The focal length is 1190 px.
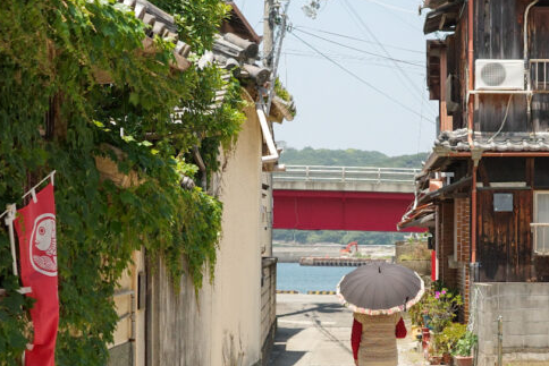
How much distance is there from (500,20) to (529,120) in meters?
2.13

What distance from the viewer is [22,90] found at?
7595mm

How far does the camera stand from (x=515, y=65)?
23839 mm

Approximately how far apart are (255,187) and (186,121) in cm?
870

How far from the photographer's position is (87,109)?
360 inches

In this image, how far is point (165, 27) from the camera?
31.5ft

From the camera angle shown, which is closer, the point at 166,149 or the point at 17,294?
the point at 17,294

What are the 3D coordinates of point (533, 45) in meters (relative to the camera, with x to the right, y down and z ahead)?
(5.30, -2.81, 23.94)

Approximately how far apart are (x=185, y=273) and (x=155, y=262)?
2022 mm

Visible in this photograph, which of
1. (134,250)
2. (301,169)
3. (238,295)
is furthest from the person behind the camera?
(301,169)

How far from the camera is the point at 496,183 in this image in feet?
78.9

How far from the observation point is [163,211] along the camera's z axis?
33.5 feet

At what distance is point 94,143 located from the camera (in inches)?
371

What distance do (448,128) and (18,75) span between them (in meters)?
24.8

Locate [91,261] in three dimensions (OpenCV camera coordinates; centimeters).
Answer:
(-135, 58, 895)

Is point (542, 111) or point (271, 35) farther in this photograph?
point (271, 35)

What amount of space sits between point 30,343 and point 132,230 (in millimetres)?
2247

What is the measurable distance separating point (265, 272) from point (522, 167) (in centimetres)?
709

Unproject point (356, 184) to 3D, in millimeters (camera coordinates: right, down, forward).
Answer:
(3318, 46, 47804)

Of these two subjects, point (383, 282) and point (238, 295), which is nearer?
point (383, 282)

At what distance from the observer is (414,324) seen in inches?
1182

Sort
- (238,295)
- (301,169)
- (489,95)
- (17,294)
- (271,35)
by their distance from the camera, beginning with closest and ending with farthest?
1. (17,294)
2. (238,295)
3. (489,95)
4. (271,35)
5. (301,169)

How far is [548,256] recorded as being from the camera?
24011 millimetres
